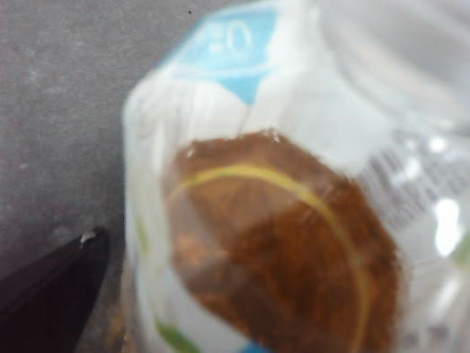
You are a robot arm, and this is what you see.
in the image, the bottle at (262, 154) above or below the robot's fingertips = above
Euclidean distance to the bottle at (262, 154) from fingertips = 5.0 in
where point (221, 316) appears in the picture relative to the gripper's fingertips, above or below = below
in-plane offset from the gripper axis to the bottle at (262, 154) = right: 0.1 in, down: 1.0 in
